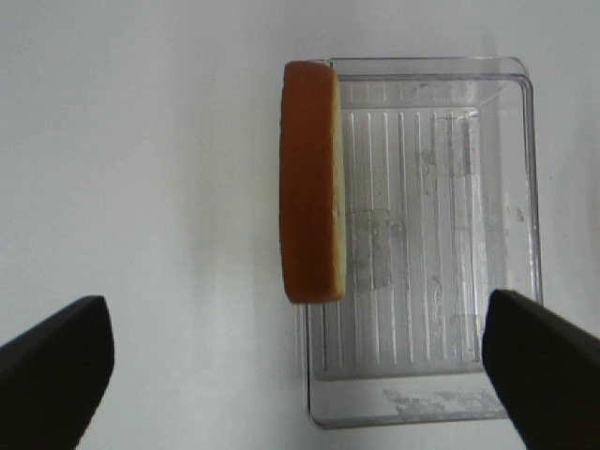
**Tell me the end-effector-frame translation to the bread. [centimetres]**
Right: 1 centimetre, up: 3 centimetres, forward: 6 centimetres

